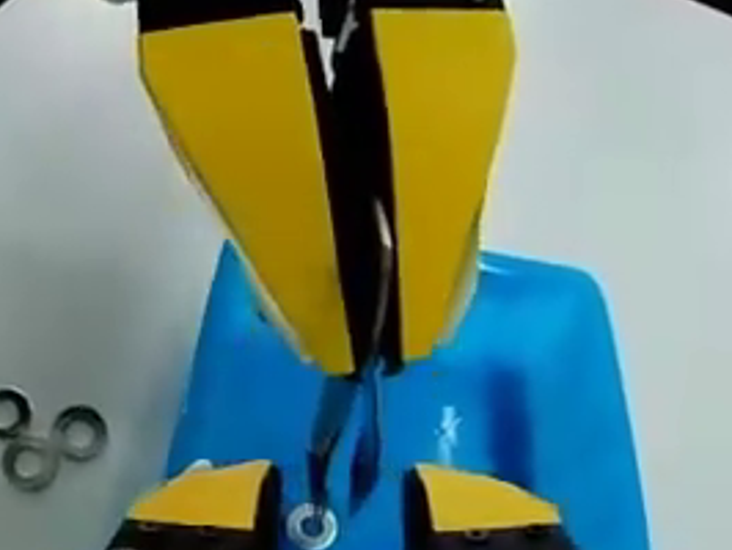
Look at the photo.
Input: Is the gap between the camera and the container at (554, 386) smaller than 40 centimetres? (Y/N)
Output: Y
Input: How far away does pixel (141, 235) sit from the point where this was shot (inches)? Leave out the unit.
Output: 9.0
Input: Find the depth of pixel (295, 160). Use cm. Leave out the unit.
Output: 6.9
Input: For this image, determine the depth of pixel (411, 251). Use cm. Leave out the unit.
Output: 7.4
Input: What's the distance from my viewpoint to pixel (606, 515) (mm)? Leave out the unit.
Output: 145
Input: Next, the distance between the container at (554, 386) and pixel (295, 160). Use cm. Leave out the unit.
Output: 15.2
